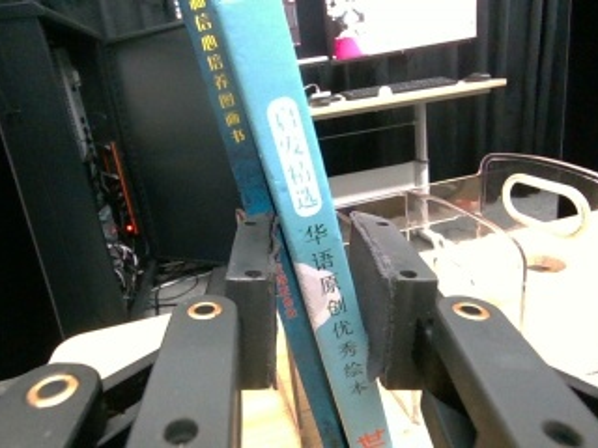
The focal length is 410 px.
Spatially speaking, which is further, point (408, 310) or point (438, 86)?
point (438, 86)

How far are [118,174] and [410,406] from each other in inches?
68.76

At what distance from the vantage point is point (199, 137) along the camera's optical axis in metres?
1.60

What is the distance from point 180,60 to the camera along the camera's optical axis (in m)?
1.52

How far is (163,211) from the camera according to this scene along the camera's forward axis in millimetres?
1861

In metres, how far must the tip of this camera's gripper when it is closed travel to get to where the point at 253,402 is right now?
0.25

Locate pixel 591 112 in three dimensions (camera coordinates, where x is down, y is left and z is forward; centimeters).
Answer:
(-34.7, -90.8, 131.4)

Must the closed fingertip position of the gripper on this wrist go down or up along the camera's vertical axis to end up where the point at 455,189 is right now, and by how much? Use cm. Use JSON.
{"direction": "up", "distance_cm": 4.0}

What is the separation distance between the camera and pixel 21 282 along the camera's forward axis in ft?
3.63

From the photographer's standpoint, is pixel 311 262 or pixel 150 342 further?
pixel 150 342

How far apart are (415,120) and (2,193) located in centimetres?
163.3

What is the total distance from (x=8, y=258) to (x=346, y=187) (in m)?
1.39

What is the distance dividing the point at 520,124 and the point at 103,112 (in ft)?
7.21

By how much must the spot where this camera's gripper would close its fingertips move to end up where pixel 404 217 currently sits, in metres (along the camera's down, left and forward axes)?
(-0.014, -0.092, 0.257)

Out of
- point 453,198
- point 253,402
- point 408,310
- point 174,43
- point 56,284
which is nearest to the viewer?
point 408,310

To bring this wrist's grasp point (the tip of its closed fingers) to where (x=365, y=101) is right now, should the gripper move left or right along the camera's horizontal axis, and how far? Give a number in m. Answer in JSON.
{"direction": "right", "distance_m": 0.240}

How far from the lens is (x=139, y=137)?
1.76m

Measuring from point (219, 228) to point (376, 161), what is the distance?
34.02 inches

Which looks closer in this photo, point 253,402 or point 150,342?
point 253,402

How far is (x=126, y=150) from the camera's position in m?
1.77

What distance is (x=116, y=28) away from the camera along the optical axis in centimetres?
175.0

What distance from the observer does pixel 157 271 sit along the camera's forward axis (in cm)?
196.9

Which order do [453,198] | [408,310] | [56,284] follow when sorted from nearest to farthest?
[408,310], [453,198], [56,284]

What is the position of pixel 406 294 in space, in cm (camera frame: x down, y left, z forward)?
(1.3, -2.0, 7.7)

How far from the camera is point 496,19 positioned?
2138 millimetres

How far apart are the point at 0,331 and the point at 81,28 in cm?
105.3

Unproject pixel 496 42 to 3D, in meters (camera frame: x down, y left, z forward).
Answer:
(-0.953, -1.026, 2.175)
